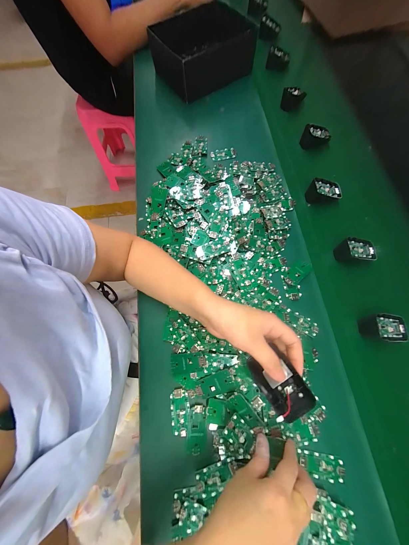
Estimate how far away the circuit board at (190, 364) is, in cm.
31.1
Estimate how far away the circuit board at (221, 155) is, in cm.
45.7
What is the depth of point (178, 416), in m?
0.30
